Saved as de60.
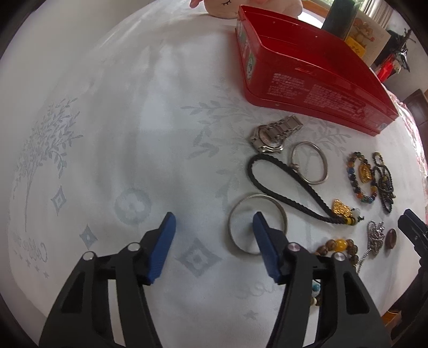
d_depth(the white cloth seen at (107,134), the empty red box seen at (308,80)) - 1.1 inches
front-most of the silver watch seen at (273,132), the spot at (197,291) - the spot at (197,291)
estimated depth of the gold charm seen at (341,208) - 5.0 inches
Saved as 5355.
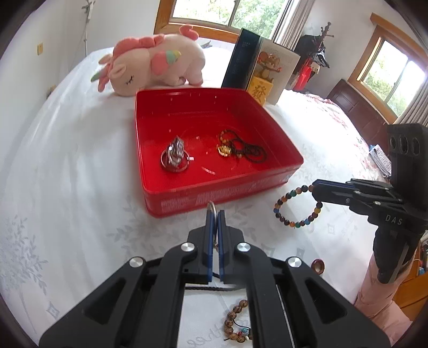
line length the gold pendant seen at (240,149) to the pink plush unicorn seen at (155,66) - 10.8 inches
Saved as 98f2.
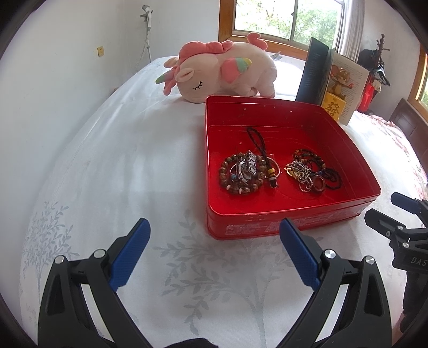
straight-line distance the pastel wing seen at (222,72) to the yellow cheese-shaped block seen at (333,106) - 12.0 inches
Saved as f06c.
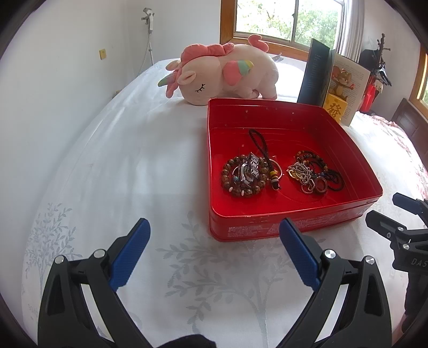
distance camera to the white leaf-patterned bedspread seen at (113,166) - 10.4 inches
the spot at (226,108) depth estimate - 11.4 inches
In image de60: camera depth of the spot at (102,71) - 7.3 inches
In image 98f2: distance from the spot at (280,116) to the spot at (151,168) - 10.7 inches
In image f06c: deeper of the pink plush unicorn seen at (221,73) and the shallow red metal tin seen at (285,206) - the pink plush unicorn
